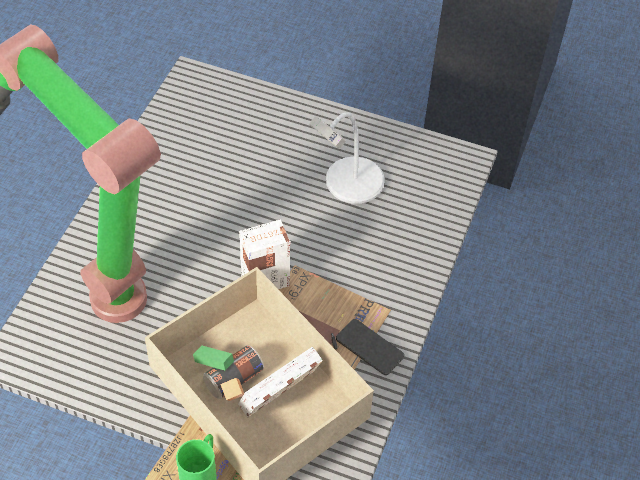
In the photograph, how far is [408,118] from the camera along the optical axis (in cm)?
412.1

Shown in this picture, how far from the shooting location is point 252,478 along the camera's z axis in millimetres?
2312

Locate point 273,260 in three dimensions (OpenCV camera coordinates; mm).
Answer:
(-104, 46, 2561)

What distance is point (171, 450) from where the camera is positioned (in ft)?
7.90

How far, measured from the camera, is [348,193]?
2.82 m

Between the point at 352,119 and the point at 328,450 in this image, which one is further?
the point at 352,119

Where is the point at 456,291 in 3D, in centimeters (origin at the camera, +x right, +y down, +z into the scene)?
(44.0, 16.6, 367.6)

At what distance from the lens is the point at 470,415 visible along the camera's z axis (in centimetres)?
341.0

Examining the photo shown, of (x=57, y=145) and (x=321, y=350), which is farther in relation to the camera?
(x=57, y=145)

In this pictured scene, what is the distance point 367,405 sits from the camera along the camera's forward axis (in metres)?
2.41

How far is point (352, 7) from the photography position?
446.4 centimetres

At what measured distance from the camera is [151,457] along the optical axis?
3.30 meters

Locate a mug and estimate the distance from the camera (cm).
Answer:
[196, 460], 237.0 cm

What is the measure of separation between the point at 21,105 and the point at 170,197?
151.3 centimetres

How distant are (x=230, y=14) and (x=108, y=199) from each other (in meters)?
2.36

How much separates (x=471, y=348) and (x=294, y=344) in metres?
1.12

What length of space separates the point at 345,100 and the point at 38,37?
6.222 feet

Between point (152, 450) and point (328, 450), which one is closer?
point (328, 450)

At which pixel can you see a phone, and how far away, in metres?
(370,346), 2.567 metres
